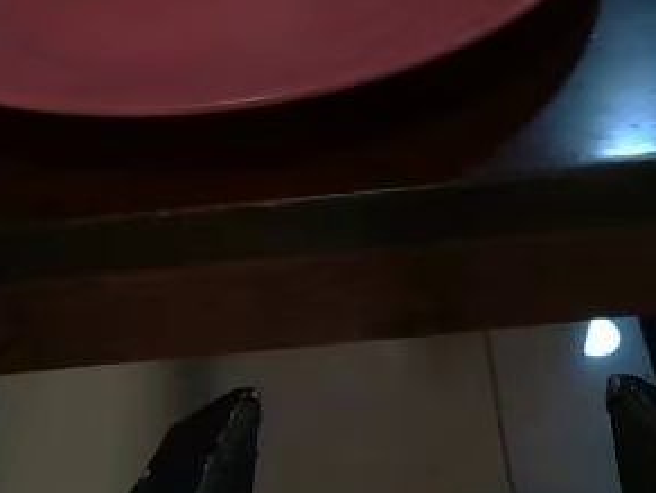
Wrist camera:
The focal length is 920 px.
Estimate how far pixel (125, 237) lies from pixel (397, 41) in the physical scene. I need it in meters. Number only.
0.078
How far into the scene is pixel (116, 185), counting from the camera, in meters? Number only.
0.209
Please give distance of pixel (436, 248) from pixel (393, 28). I need it in meters. Number only.
0.059
Which has the larger depth value, pixel (59, 7) or pixel (397, 41)?
pixel (59, 7)
Estimate the distance from the camera to pixel (393, 28). I need it in meters. Number only.
0.231
What distance separates pixel (436, 248) from the camera, in meters? Number only.
0.211
What's the camera depth reading for pixel (129, 264), in meters? Number only.
0.213
Pixel (125, 237) is how far from the camera, in meters? Number only.
0.207
